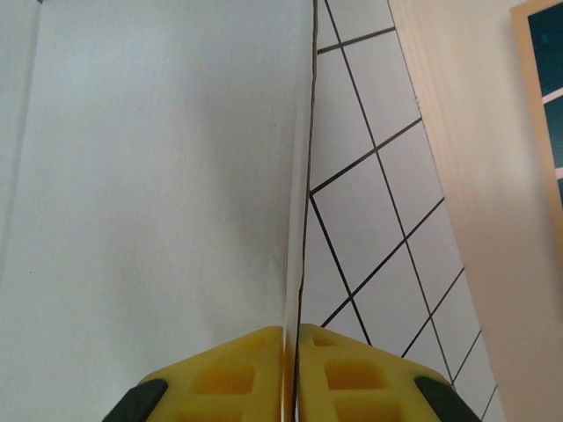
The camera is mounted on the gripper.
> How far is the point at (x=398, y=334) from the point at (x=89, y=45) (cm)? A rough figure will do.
35
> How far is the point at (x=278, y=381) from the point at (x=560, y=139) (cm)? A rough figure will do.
37
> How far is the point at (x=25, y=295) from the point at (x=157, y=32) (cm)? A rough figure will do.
16
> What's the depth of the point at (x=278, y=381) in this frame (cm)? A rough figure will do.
6
